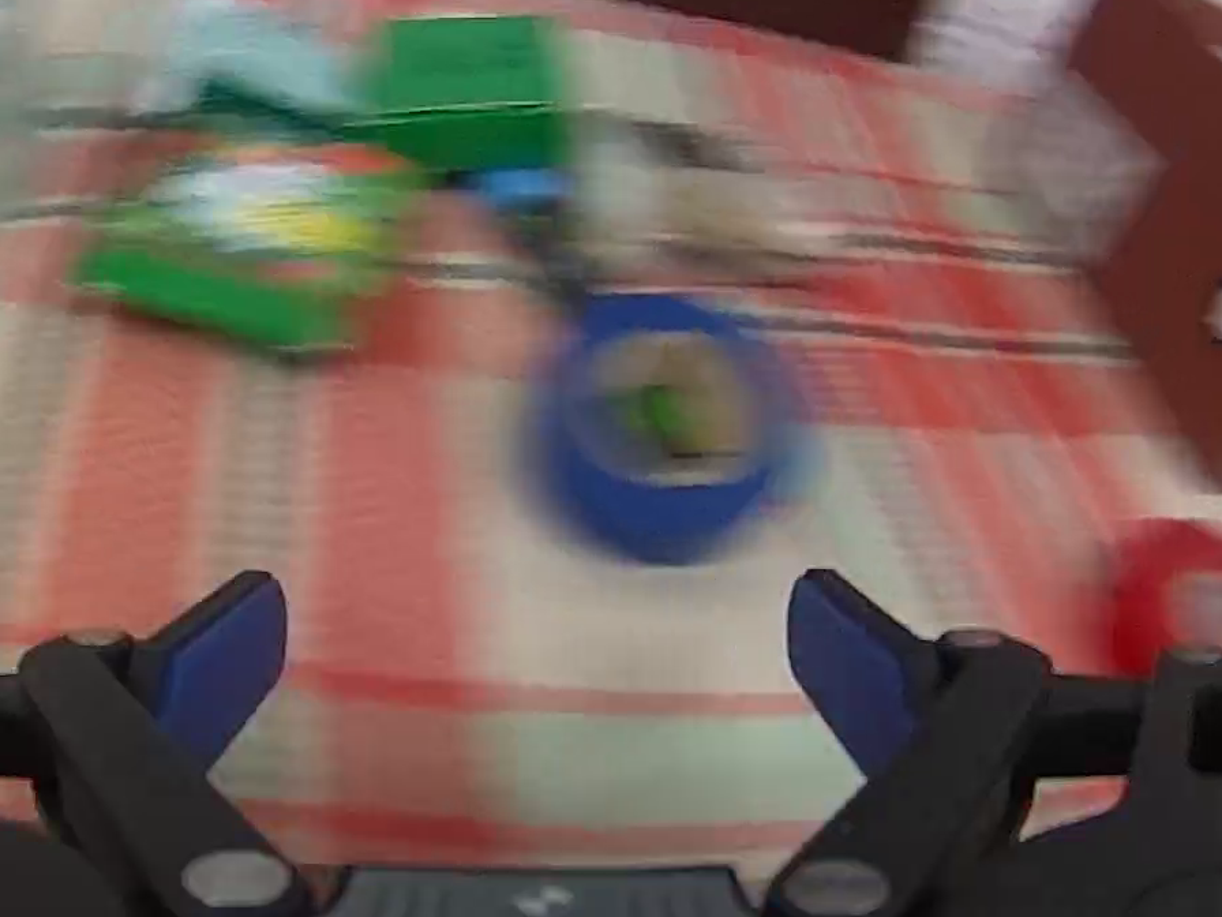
Input: Grasp planning: width of the blue tape roll seen at (656, 523)? [centimetres] Answer in a sentence.
Output: That'd be about 5.1cm.
Input: Give the depth of the blue tape roll seen at (656, 523) relative to the camera. [centimetres] Tell me briefly.
Output: About 19.0cm from the camera.
